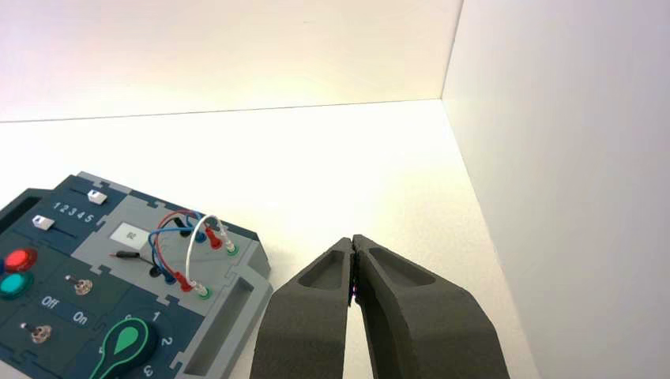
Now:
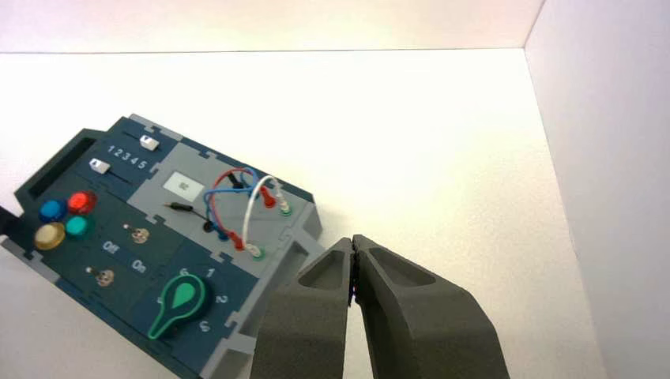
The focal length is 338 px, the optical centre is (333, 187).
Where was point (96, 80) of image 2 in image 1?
[45, 144]
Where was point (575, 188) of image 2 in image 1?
[492, 210]
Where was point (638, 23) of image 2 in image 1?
[507, 73]
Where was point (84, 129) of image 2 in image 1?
[28, 189]
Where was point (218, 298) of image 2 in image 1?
[163, 341]
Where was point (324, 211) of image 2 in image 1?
[271, 252]
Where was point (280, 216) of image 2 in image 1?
[225, 256]
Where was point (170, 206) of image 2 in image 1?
[116, 255]
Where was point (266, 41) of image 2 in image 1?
[215, 102]
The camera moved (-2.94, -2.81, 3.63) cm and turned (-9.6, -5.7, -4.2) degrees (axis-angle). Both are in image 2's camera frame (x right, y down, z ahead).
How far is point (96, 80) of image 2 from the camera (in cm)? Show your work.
Same point in image 1: (45, 144)
Lens distortion: small
With the camera's turn undone = (45, 144) rotated by (9.6, 5.7, 4.2) degrees = (95, 71)
Disparity in y = 71 - 80 = -9 px, too small to triangulate
Estimated depth ≈ 63.7 cm
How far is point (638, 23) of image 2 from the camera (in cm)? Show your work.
Same point in image 1: (507, 73)
Lens distortion: small
With the camera's turn undone = (507, 73) rotated by (9.6, 5.7, 4.2) degrees = (579, 12)
Disparity in x = 579 - 638 = -59 px
Pixels from centre = 579 - 333 = 246 px
Depth = (focal length · move right - pixels from centre · move ahead) / disparity = (338 · (-2.94) - 246 · 3.63) / (-59) = (-993.72 - 892.98) / (-59) = -1886.7 / (-59) = 32.0 cm
